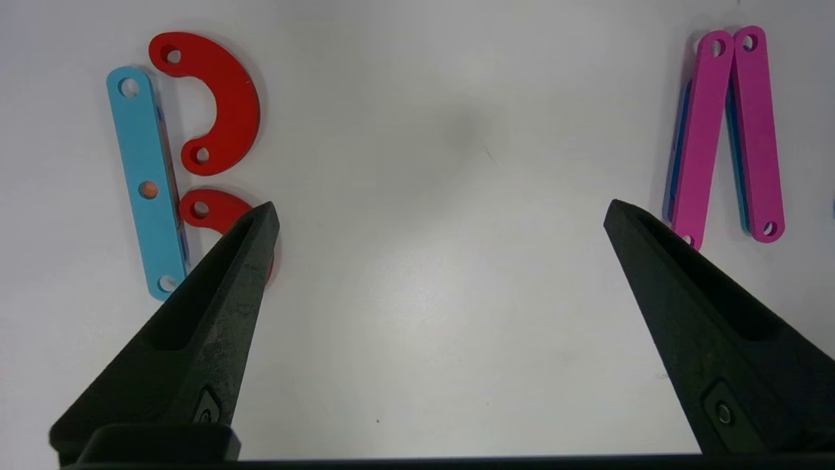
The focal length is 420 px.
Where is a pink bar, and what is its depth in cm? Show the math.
Location: (752, 82)
Edge pixels: (745, 27), (768, 242)
Apparent size = sqrt((768 - 745)**2 + (242 - 27)**2) = 216 px
Actual size ~ 12.9 cm
Depth = focal length * actual size / apparent size = 420 * 12.9 / 216 = 25.1 cm
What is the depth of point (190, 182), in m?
0.227
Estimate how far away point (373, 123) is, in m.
0.234
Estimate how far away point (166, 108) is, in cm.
22.0
